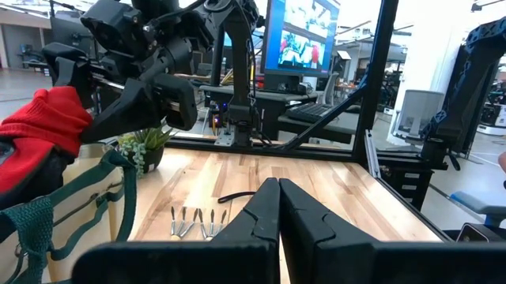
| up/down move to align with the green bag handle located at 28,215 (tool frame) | Down by 4.1 cm. |
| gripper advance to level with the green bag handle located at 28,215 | 3.7 cm. |
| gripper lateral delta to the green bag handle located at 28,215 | Left by 15.2 cm. |
